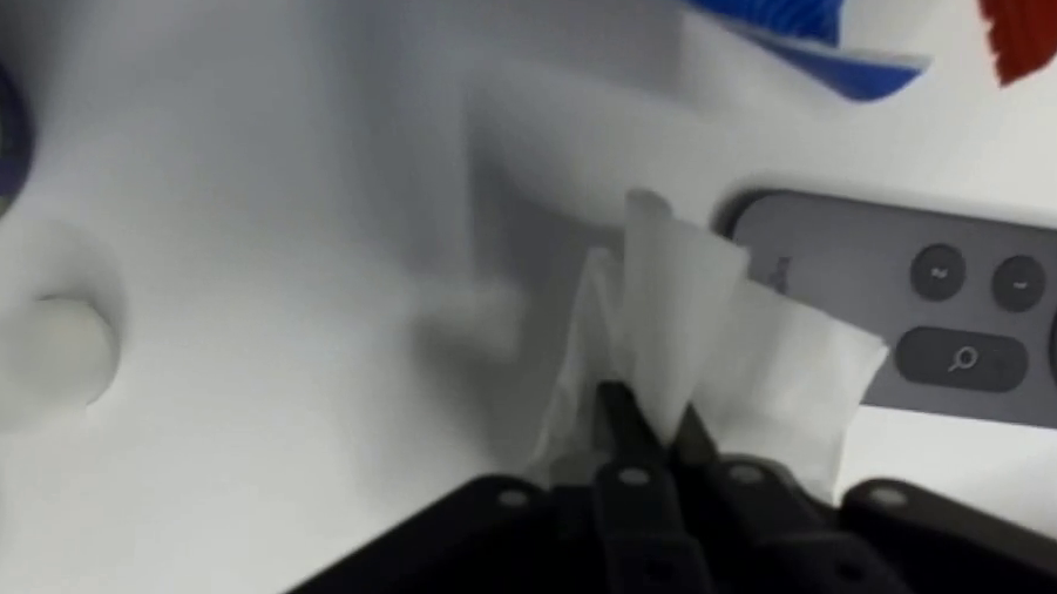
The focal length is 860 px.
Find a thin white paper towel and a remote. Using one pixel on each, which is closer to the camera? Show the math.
Thin white paper towel: pixel (768, 372), depth ≈ 16.8 cm
Remote: pixel (967, 312), depth ≈ 20.1 cm
Depths: 16.8 < 20.1
Closer to the camera: thin white paper towel
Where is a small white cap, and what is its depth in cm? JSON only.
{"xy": [29, 362], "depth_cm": 16.4}
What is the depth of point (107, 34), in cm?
18.8
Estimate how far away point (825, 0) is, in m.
0.14
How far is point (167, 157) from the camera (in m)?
0.19
